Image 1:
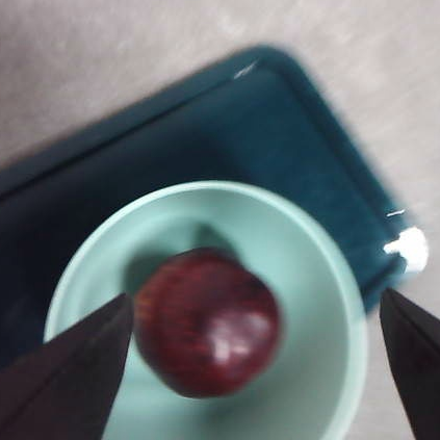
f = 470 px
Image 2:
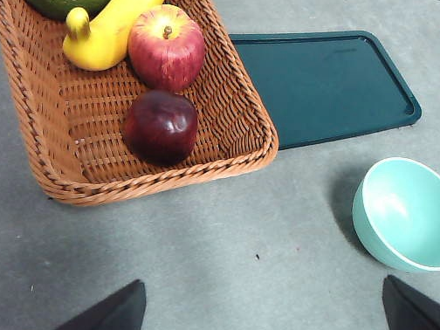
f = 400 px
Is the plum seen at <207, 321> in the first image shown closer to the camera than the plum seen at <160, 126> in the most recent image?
yep
